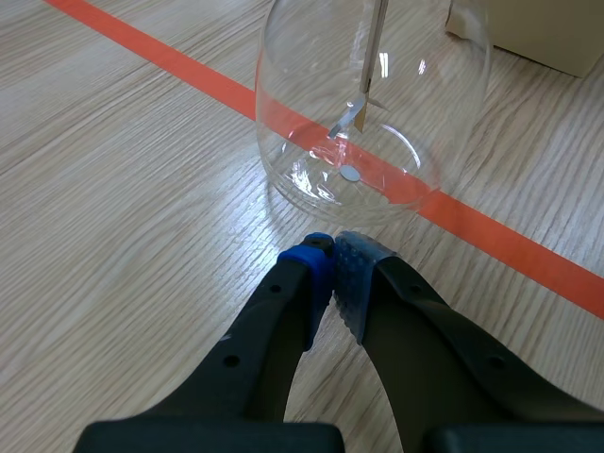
From the viewpoint of this photo, the spot at pixel x=394, y=427 is 0.132 m away.
The image puts the spot at pixel x=497, y=354 at a depth of 0.069 m.
The distance from the camera to the spot at pixel x=468, y=381 is 0.065 m.
